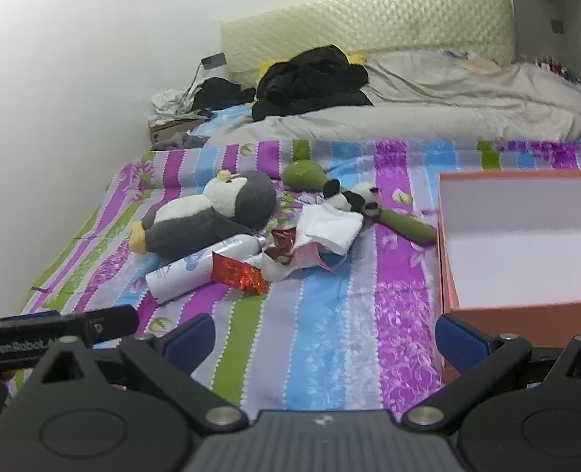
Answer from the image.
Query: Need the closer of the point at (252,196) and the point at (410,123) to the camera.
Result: The point at (252,196).
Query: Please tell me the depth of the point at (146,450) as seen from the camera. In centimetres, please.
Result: 4.9 centimetres.
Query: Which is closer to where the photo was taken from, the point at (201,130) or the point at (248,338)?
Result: The point at (248,338).
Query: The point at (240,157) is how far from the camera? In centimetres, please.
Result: 92.5 centimetres.
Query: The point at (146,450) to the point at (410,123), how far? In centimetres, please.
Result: 88.6 centimetres.
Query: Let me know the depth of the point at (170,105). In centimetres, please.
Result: 188.6 centimetres.
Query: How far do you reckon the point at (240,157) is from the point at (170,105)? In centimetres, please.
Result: 126.7 centimetres.
